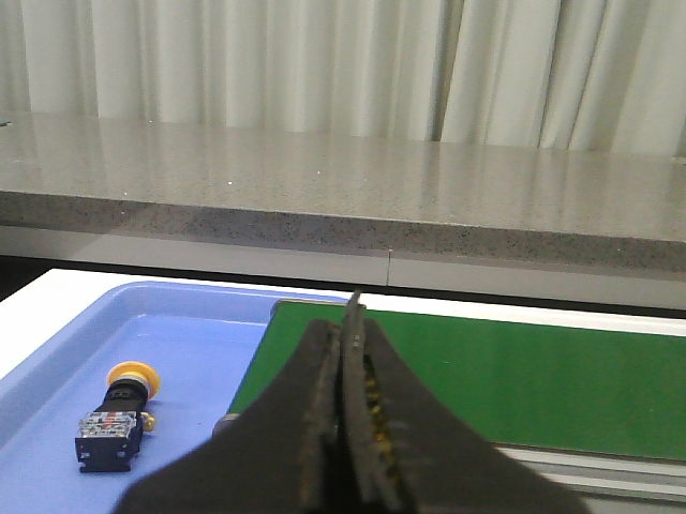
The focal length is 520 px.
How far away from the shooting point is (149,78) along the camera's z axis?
3.786ft

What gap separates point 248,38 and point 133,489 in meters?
1.188

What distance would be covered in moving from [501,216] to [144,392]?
439 millimetres

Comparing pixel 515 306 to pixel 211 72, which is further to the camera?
pixel 211 72

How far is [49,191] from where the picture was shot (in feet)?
2.097

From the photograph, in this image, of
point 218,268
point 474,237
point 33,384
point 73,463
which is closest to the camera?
point 73,463

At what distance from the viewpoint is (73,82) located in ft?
3.837

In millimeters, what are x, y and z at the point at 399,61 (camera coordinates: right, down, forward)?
(121, -377, 1156)

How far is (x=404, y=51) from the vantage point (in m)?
1.143

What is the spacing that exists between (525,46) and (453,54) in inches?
5.76

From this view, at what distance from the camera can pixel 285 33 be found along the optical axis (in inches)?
44.77

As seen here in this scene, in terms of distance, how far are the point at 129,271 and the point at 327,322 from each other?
2.011ft

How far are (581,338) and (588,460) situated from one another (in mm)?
138

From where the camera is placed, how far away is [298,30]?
1.133 meters

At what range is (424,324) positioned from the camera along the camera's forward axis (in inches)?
16.82

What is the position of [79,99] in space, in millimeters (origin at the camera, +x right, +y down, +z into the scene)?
(-588, -299, 1180)

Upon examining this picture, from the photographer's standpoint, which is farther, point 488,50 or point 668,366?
point 488,50

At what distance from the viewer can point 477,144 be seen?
1178mm

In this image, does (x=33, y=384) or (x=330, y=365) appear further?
(x=33, y=384)

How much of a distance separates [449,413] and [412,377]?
0.042 ft

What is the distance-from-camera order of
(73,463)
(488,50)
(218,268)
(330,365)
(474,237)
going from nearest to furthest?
(330,365) → (73,463) → (474,237) → (218,268) → (488,50)

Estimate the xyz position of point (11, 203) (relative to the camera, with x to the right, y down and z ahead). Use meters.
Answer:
(-0.399, -0.035, 0.636)

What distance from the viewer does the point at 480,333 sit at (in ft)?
1.374
